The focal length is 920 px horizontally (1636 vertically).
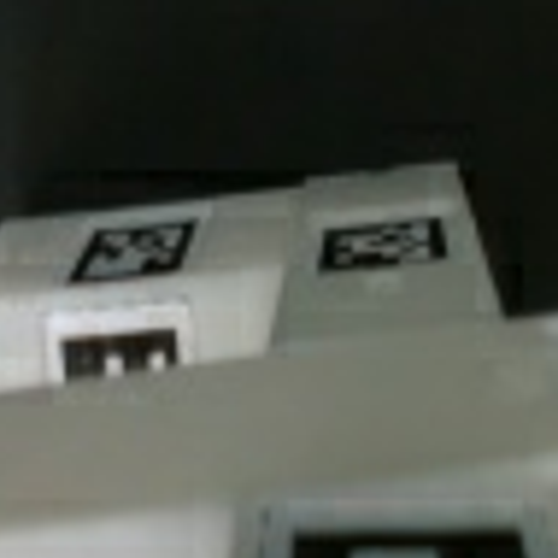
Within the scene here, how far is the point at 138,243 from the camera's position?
0.551 ft

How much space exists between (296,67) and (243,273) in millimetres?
37

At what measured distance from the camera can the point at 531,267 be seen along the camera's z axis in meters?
0.182

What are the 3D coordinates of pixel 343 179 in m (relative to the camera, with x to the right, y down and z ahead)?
(0.013, -0.011, 0.183)

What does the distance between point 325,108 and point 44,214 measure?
0.058 meters

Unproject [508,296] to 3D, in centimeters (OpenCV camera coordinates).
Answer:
(4.6, 0.2, 18.4)

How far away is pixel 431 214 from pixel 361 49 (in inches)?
1.25

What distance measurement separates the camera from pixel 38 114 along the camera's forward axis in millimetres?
190

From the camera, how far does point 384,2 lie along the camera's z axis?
0.180 metres

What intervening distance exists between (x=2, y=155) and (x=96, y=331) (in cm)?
4.6

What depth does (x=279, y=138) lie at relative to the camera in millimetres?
185

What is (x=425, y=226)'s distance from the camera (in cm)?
15.3

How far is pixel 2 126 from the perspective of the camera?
7.51 inches

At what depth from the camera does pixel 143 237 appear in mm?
170

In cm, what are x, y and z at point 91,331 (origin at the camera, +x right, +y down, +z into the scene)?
(-3.1, 0.5, 15.7)

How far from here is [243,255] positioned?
0.520 ft
